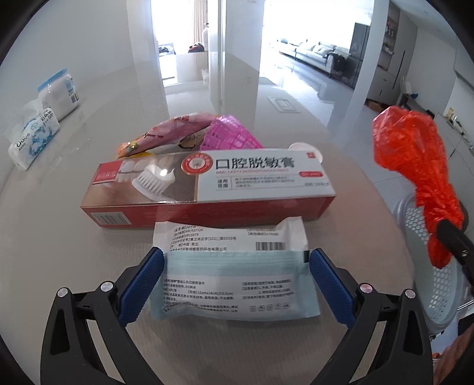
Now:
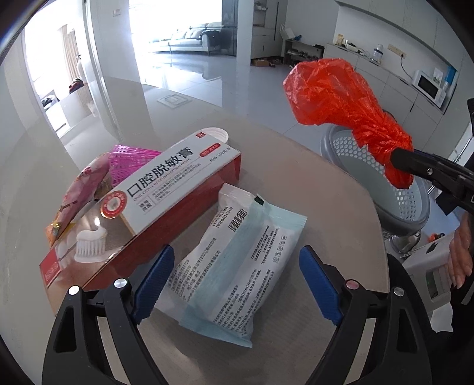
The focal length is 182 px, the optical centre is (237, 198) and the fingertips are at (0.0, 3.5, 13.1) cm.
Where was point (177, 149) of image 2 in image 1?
[282, 155]
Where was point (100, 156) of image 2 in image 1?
[202, 113]
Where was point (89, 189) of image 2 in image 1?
[178, 133]
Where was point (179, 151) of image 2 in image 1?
[283, 157]
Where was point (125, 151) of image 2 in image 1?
[231, 125]
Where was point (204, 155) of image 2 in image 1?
[303, 176]
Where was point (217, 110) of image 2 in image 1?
[324, 133]
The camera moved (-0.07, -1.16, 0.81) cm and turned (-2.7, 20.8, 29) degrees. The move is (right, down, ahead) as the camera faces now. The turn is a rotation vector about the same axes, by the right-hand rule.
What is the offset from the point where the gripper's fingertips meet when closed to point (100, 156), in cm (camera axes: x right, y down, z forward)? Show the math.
In image 1: (202, 113)
Lens distortion: too large to triangulate
Depth by eye ≈ 14.3 cm
Right of the camera ≈ -13.9 cm
Down from the camera ≈ -4.3 cm
From the fingertips = (right, down, depth) - fingertips = (-13.9, -4.3, 14.3) - (0.0, 3.5, 13.1) = (-13.9, -7.8, 1.2) cm
Between the fingers? no
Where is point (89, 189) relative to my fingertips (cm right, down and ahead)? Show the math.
In image 1: (178, 133)
Lens distortion: too large to triangulate
Depth by eye ≈ 13.6 cm
Right of the camera ≈ -14.8 cm
Down from the camera ≈ -0.9 cm
From the fingertips = (right, down, depth) - fingertips = (-14.8, -0.9, 13.6) - (0.0, 3.5, 13.1) = (-14.8, -4.4, 0.5) cm
Between the fingers? no
